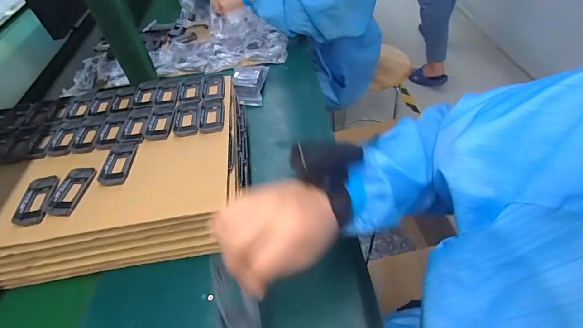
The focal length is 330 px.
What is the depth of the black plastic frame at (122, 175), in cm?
46.9
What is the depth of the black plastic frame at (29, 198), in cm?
44.0
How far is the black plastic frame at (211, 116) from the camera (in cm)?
51.9
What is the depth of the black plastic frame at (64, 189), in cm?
44.4
